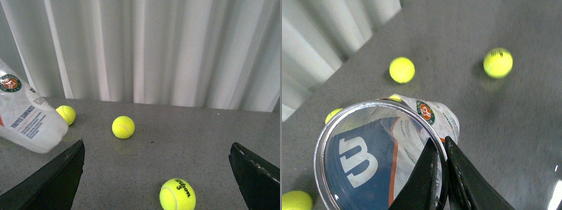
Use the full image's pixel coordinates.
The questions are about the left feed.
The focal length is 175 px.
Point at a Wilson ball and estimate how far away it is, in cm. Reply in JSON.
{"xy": [177, 193], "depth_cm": 29.9}
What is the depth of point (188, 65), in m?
0.623
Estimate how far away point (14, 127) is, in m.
0.301
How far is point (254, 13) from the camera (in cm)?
51.7
